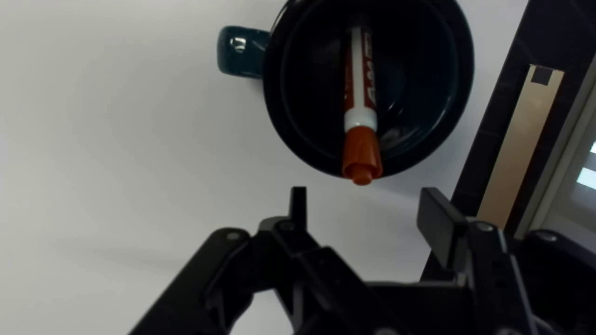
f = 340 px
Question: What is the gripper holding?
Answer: Nothing

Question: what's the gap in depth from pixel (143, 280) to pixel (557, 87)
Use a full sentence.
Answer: The depth gap between pixel (143, 280) and the farther pixel (557, 87) is 72.3cm.

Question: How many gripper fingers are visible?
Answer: Two

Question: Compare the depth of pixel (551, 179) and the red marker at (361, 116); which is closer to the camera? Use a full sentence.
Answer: Between the red marker at (361, 116) and pixel (551, 179), the nearer to the camera turns out to be the red marker at (361, 116).

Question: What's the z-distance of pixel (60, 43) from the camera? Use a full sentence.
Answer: From the lens, pixel (60, 43) is about 24.6cm away.

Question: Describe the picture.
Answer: A black gripper is open over a white surface, near a dark mug with an orange-capped marker inside it.

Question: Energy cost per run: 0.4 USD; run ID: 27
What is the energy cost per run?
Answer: The energy cost per run is 0.4 USD.

